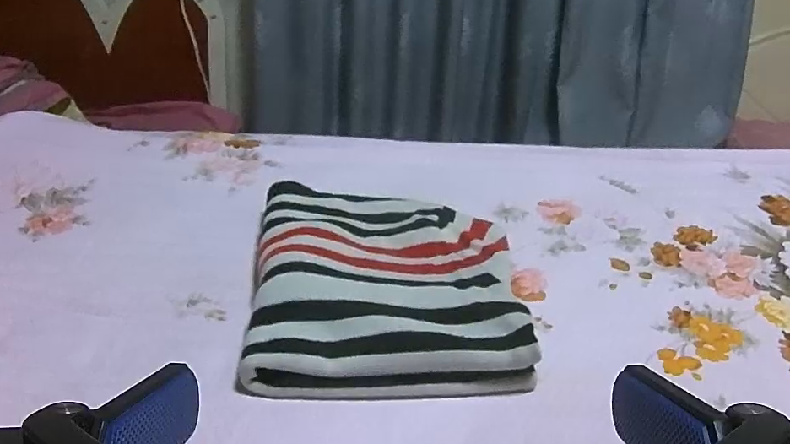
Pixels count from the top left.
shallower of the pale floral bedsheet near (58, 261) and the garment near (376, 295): The garment
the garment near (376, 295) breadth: 23.3 cm
